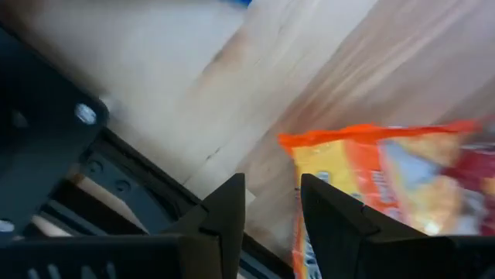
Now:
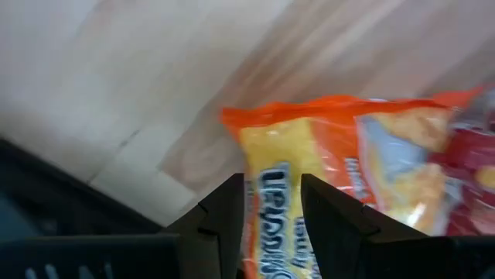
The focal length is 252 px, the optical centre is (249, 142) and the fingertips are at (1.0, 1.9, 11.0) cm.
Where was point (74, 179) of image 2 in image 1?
[176, 182]
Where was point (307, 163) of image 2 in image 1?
[342, 174]
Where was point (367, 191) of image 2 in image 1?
[391, 198]
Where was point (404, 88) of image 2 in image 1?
[423, 117]
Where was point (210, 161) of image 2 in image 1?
[268, 172]
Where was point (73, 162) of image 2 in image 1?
[174, 170]
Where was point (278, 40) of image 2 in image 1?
[317, 87]
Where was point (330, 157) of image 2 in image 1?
[360, 170]
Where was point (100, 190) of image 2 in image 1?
[190, 191]
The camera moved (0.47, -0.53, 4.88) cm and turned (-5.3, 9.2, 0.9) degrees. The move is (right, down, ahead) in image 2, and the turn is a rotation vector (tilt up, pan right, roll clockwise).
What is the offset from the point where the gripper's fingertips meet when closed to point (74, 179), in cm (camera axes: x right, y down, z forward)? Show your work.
Same point in image 1: (176, 182)
Lens distortion: small
Without the rotation = (176, 182) rotated by (5.3, -9.2, -0.9) degrees = (131, 162)
Shift in x = 131 - 74 = 57 px
Pixels from centre = 131 - 249 = -118 px
Depth = (focal length * move right - pixels from centre * move ahead) / shift = (252 * 0.47 - (-118) * 4.88) / 57 = (118.44 - (-575.84)) / 57 = 694.28 / 57 = 12.2 cm
Right of the camera = (x - centre x) * depth / focal length = (74 - 249) * 12.2 / 252 = -8.5 cm
Down from the camera = (y - centre y) * depth / focal length = (179 - 142) * 12.2 / 252 = 1.8 cm
From the fingertips = (right, down, depth) - fingertips = (-8.5, 1.8, 12.2) - (1.0, 1.9, 11.0) = (-9.5, -0.1, 1.2) cm
Between the fingers? no
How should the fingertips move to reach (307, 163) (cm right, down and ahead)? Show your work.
Same point in image 1: (342, 174)
Lens distortion: small
Without the rotation = (342, 174) rotated by (5.3, -9.2, -0.9) degrees = (298, 149)
Shift in y = 149 - 163 = -14 px
Pixels from centre = 149 - 142 = 7 px
Depth = (focal length * move down - pixels from centre * move ahead) / shift = (252 * (-0.53) - 7 * 4.88) / (-14) = (-133.56 - 34.16) / (-14) = -167.72 / (-14) = 12.0 cm
Right of the camera = (x - centre x) * depth / focal length = (307 - 249) * 12.0 / 252 = 2.8 cm
Down from the camera = (y - centre y) * depth / focal length = (163 - 142) * 12.0 / 252 = 1.0 cm
From the fingertips = (right, down, depth) - fingertips = (2.8, 1.0, 12.0) - (1.0, 1.9, 11.0) = (1.8, -0.9, 1.0) cm
Between the fingers? maybe
